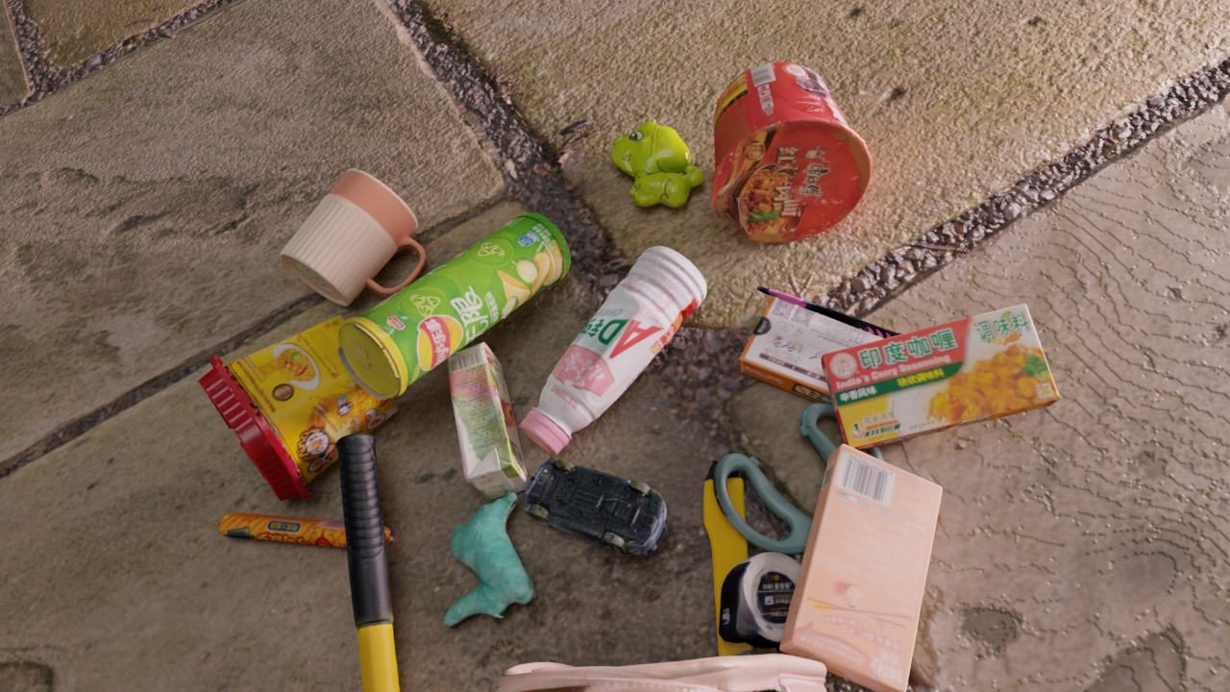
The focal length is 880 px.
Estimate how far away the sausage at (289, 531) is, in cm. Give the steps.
Endpoints: (216, 525), (345, 534)
True span ≈ 10.7 cm
Apparent span = √((345 − 216)² + (534 − 525)²) = 129 px
Distance = focal length × true span / apparent span = 880 × 10.7 / 129 = 73.0 cm
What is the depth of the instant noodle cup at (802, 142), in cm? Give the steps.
Endpoints: (790, 62), (790, 242)
True span ≈ 16.1 cm
Apparent span = 242 − 62 = 180 px
Distance = focal length × true span / apparent span = 880 × 16.1 / 180 = 78.7 cm
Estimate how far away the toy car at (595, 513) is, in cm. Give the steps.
Endpoints: (529, 479), (665, 531)
True span ≈ 11.5 cm
Apparent span = √((665 − 529)² + (531 − 479)²) = 146 px
Distance = focal length × true span / apparent span = 880 × 11.5 / 146 = 69.3 cm
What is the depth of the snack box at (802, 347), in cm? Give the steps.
Endpoints: (758, 288), (893, 336)
True span ≈ 11.8 cm
Apparent span = √((893 − 758)² + (336 − 288)²) = 143 px
Distance = focal length × true span / apparent span = 880 × 11.8 / 143 = 72.6 cm
